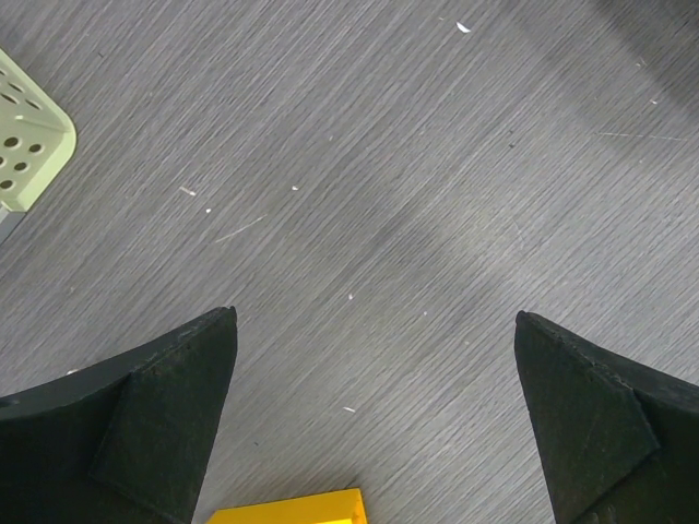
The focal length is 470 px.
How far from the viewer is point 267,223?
0.290m

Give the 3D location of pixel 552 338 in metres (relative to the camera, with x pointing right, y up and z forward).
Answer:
(0.050, -0.019, 0.113)

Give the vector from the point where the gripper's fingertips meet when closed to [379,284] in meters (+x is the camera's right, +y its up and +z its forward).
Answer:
(0.010, 0.005, 0.132)

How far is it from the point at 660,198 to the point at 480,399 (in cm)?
15.4

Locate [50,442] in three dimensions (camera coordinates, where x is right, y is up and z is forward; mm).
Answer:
(-42, -25, 69)

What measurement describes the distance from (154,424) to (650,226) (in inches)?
10.50

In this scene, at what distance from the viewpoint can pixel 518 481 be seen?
27.5 centimetres

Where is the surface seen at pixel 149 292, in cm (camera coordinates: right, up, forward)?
(-12.5, -1.9, 30.5)

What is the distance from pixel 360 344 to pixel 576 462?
0.191 meters

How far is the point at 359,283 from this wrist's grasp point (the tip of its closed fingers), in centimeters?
13.4

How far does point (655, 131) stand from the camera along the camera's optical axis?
0.822ft

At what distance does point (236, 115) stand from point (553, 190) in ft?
0.629

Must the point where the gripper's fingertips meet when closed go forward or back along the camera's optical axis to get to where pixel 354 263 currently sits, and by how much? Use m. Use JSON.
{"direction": "forward", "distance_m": 0.134}

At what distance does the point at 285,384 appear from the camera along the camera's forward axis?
0.294 m

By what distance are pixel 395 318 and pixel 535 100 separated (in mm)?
148

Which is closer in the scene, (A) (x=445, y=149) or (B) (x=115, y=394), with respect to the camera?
(B) (x=115, y=394)

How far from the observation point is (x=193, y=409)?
0.389ft

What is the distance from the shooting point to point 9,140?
280 mm

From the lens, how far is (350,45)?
0.275m

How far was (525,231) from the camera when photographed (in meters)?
0.266

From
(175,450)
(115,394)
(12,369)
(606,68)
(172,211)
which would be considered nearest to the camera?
(115,394)

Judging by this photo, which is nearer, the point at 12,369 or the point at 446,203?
the point at 446,203

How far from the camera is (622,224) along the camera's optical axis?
0.257 m

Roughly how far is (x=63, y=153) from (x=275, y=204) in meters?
0.139

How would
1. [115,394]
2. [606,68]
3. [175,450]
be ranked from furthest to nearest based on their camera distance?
[606,68] → [175,450] → [115,394]

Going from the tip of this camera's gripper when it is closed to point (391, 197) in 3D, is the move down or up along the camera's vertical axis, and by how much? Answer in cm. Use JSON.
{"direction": "up", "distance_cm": 5.7}

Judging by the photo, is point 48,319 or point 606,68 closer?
point 606,68
